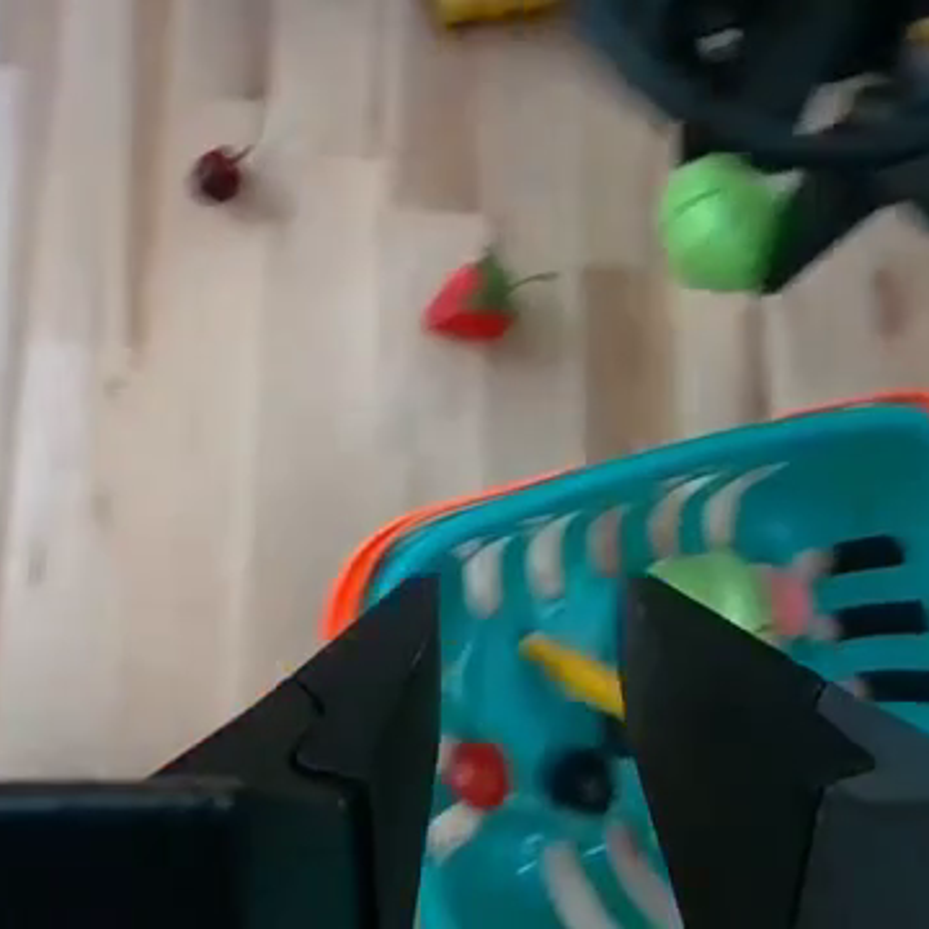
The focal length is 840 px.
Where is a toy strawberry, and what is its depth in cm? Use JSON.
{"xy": [470, 313], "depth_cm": 33.1}
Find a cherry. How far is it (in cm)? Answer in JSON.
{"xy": [476, 772], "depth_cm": 30.4}
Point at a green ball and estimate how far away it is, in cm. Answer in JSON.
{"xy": [716, 210], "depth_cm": 29.4}
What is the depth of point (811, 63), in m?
0.219
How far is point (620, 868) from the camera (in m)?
0.317
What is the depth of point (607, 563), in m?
0.343
